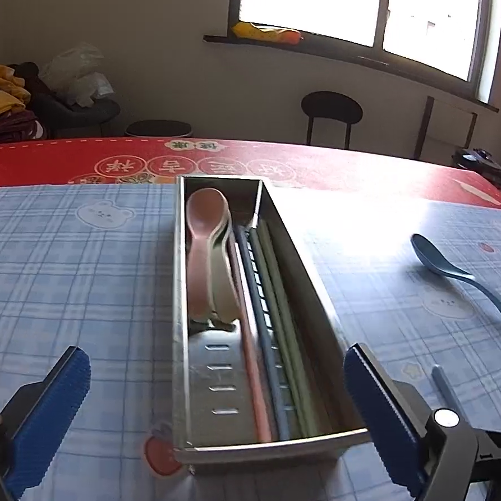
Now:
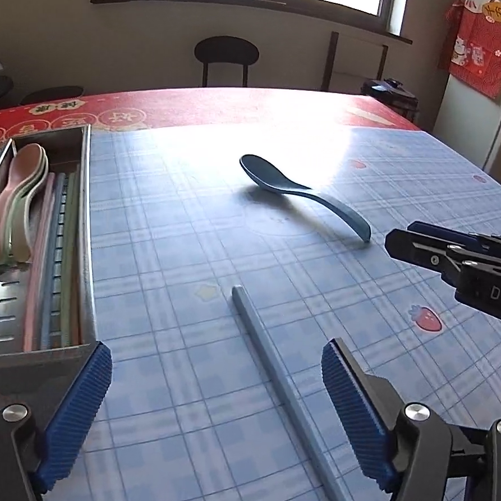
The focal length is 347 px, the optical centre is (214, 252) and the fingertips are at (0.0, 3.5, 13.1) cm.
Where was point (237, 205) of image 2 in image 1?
[412, 284]
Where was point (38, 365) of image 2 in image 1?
[308, 454]
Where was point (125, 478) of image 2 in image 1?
out of view
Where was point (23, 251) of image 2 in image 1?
[231, 311]
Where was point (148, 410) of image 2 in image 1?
[387, 480]
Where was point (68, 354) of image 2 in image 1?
[338, 444]
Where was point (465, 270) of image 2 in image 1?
out of view
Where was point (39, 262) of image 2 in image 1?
[249, 325]
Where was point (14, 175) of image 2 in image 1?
[196, 220]
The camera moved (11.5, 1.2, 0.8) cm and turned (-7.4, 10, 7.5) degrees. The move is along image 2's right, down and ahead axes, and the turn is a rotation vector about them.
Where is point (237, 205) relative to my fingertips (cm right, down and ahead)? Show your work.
Same point in image 1: (412, 284)
Lens distortion: too large to triangulate
Depth by eye: about 31.1 cm
Right of the camera = (x - centre x) * depth / focal length = (237 - 214) * 31.1 / 347 = 2.1 cm
Down from the camera = (y - centre y) * depth / focal length = (205 - 252) * 31.1 / 347 = -4.2 cm
From the fingertips = (right, down, depth) - fingertips = (2.1, -4.2, 31.1) - (0.0, 3.5, 13.1) = (2.1, -7.7, 18.0) cm
Between the fingers? no
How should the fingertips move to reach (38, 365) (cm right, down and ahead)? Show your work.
Same point in image 1: (308, 454)
Lens distortion: too large to triangulate
Depth by eye: about 13.5 cm
Right of the camera: about -7.9 cm
Down from the camera: about 5.1 cm
From the fingertips = (right, down, depth) - fingertips = (-7.9, 5.1, 13.5) - (0.0, 3.5, 13.1) = (-7.9, 1.6, 0.4) cm
Between the fingers? no
